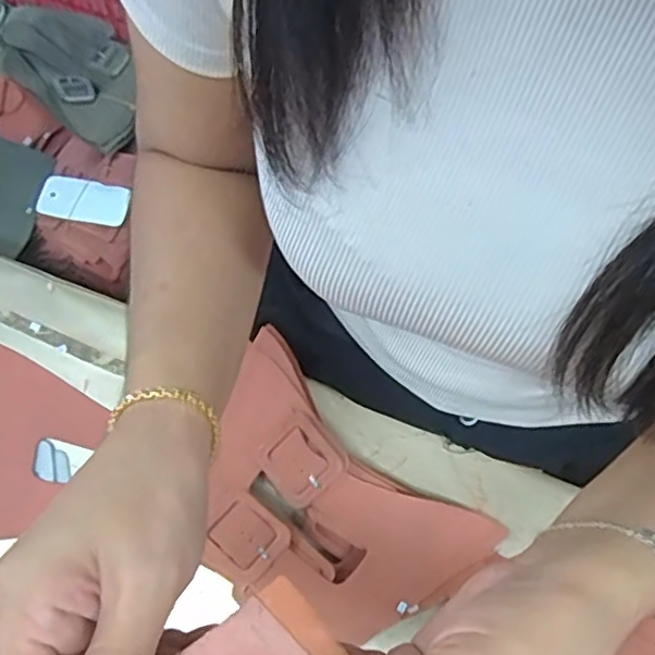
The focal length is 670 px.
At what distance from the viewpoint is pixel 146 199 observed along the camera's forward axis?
0.359 m

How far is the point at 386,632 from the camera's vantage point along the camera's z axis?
0.432 metres

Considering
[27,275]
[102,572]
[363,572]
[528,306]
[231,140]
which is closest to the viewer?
[102,572]

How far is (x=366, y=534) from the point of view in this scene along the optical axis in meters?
0.422

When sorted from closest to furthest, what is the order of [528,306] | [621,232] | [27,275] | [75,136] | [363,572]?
[621,232] < [528,306] < [363,572] < [27,275] < [75,136]

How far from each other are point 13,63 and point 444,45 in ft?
2.458

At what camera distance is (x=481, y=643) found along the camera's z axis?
199 mm

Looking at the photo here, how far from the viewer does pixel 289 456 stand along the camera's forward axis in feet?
1.420

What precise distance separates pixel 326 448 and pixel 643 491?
0.670 feet

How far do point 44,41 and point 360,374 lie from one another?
64.5cm

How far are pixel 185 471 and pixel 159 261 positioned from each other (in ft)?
0.409

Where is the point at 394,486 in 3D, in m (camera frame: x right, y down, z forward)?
(0.043, 0.104, 0.424)

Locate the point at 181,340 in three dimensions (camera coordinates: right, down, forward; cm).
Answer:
(-6.2, 0.6, 28.4)

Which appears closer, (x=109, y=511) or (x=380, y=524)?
(x=109, y=511)

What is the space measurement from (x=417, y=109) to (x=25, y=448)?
0.384 meters

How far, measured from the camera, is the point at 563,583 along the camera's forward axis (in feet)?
0.716

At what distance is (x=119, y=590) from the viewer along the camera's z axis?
20.0 centimetres

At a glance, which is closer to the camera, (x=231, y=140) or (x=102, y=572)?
(x=102, y=572)

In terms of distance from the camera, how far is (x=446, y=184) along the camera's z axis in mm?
238

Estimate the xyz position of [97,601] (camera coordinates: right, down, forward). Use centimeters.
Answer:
(-7.3, 8.8, 20.3)

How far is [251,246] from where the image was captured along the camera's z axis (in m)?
0.365

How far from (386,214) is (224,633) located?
0.522 feet

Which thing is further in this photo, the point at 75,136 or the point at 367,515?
the point at 75,136
